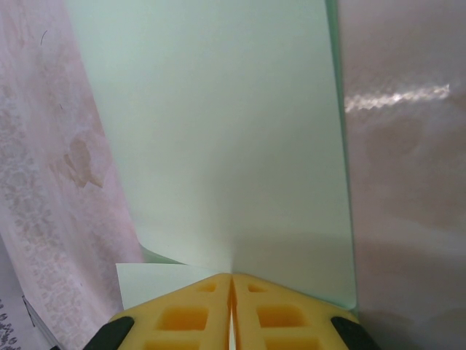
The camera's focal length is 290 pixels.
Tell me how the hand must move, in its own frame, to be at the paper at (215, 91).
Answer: Left by 0.005 meters, then up by 0.060 meters, then forward by 0.011 meters
